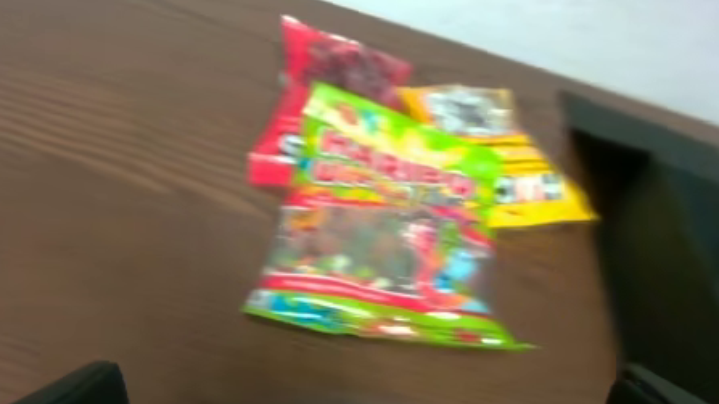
Prompt: Is the yellow packet near (539, 198) within the 0.7 metres mark from the gripper's fingertips when measured in a straight line?
A. Yes
B. No
Response: A.

Prompt: Taking the Haribo packet near (382, 247) as the fixed target, in which direction, right or left, must the yellow packet near (539, 198) travel within the frame?
A. right
B. left
Response: B.

